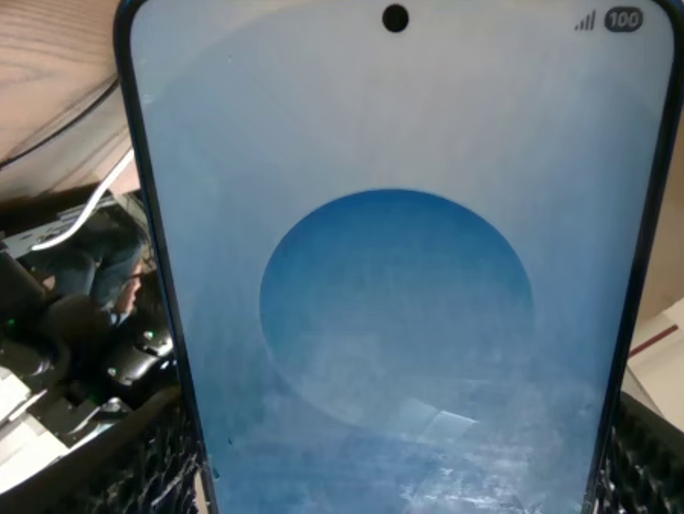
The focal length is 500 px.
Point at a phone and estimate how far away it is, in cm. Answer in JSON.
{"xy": [404, 127], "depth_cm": 6.8}
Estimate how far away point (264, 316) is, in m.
0.078
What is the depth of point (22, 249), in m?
0.507
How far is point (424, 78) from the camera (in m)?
0.065
